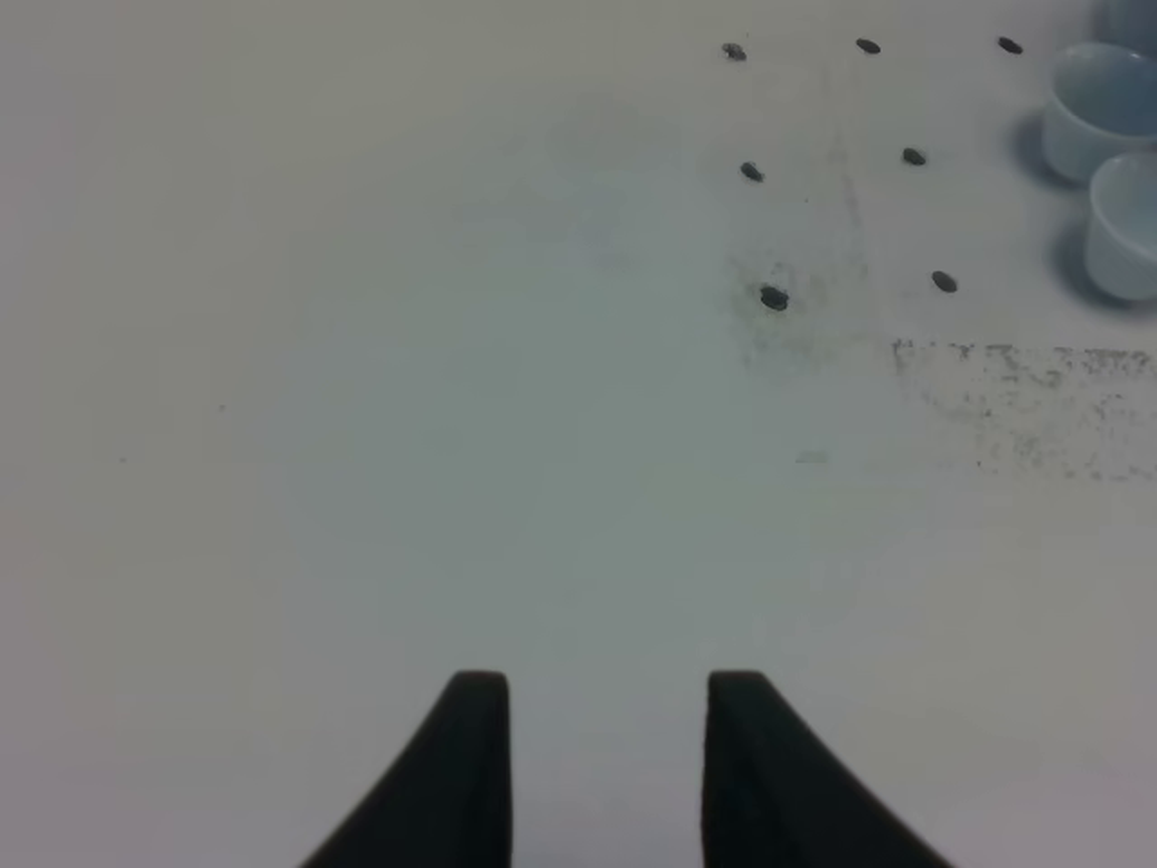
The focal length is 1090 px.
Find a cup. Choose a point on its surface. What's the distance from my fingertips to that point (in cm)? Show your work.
Where the fingertips would meet: pixel (619, 708), depth ≈ 12.4 cm
Cup: pixel (1123, 190), depth ≈ 43.9 cm
Ahead = object depth - fingertip depth = 43.9 - 12.4 = 31.5 cm
Right of the fingertips ≈ 20.8 cm
Down from the fingertips ≈ -12.9 cm
Distance = √(ahead² + right² + down²) = √(31.5² + 20.8² + (-12.9)²) = 39.9 cm
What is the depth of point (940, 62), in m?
0.523
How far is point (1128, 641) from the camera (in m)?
0.372
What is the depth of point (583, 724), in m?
0.342
